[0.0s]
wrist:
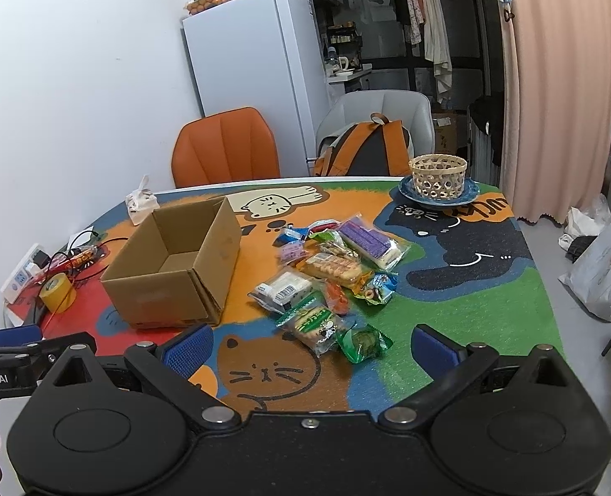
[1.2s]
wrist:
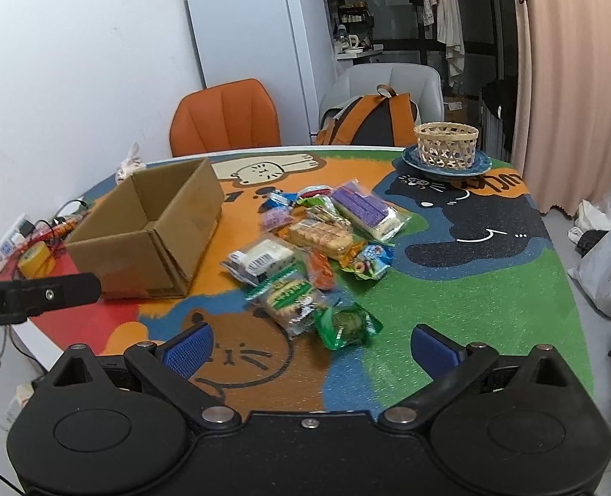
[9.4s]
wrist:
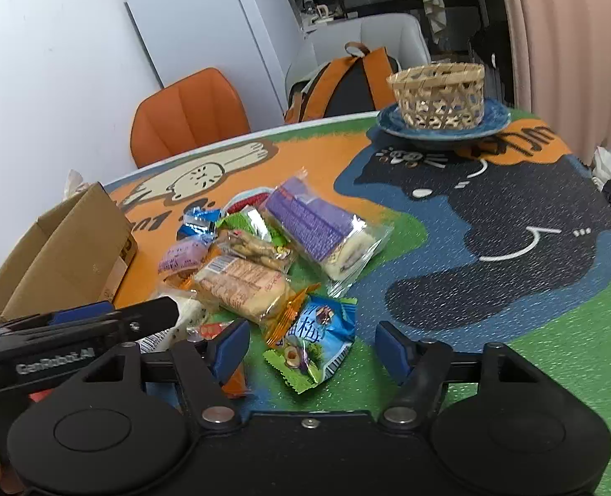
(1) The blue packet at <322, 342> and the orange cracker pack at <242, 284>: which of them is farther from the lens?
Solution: The orange cracker pack
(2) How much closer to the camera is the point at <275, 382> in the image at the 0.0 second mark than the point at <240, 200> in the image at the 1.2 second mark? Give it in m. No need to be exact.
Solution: 0.22 meters
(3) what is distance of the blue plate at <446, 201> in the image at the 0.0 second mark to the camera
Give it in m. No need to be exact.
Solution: About 0.51 meters
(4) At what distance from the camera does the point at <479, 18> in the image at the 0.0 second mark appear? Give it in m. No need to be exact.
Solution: About 2.12 meters
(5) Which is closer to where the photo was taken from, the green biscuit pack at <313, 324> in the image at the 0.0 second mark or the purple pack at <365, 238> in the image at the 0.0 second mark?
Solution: The green biscuit pack
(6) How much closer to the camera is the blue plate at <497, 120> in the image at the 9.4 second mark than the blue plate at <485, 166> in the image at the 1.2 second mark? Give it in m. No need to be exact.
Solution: 0.18 meters
